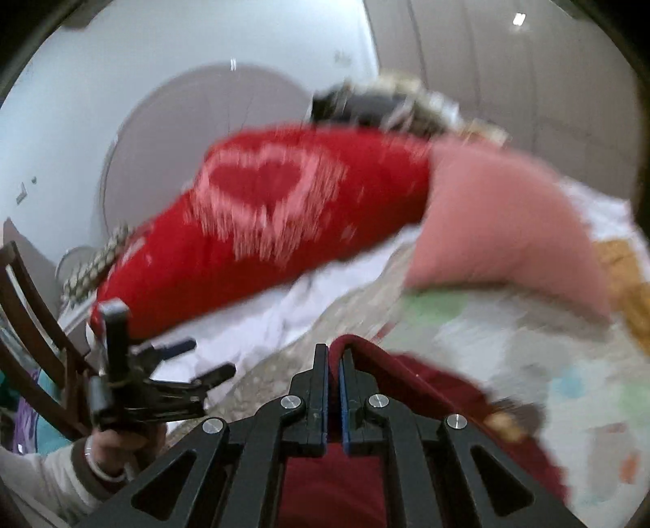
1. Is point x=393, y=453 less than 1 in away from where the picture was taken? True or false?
False
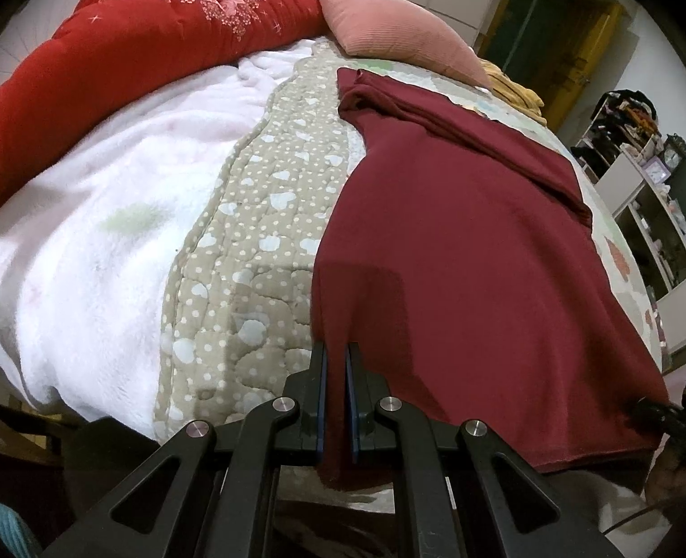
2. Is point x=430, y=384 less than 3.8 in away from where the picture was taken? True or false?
False
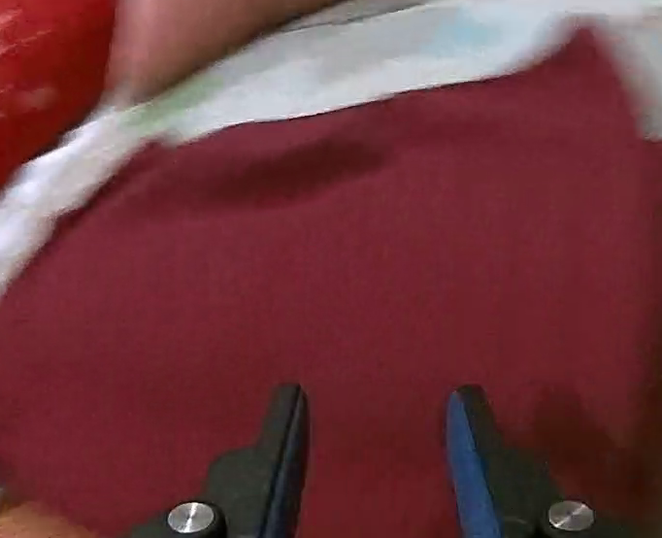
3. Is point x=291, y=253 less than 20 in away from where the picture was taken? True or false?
True
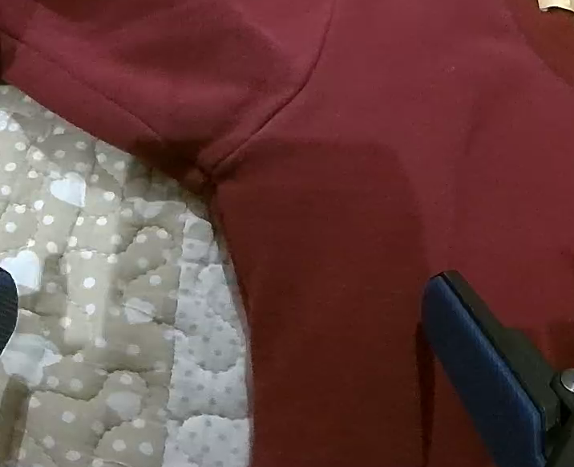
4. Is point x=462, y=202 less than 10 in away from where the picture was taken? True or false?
True
